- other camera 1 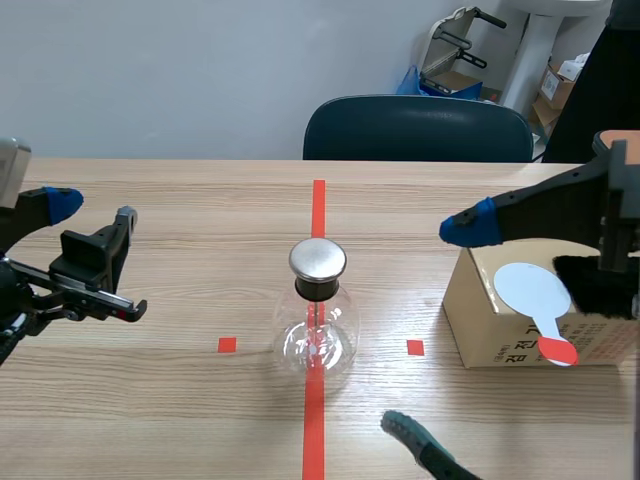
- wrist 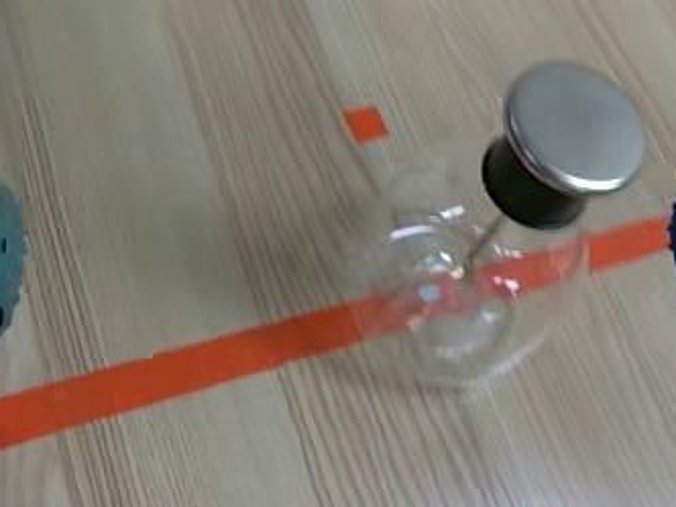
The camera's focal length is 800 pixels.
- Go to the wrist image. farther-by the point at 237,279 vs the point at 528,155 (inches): 5.1
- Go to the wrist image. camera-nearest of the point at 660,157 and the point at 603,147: point at 603,147
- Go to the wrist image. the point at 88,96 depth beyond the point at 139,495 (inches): 2.9
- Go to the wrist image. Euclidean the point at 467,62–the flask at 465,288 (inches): 5.8
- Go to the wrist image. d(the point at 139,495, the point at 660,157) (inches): 13.0
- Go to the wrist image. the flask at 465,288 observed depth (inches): 15.2
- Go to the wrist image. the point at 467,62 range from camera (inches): 17.9
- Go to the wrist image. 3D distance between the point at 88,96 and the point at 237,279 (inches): 4.7
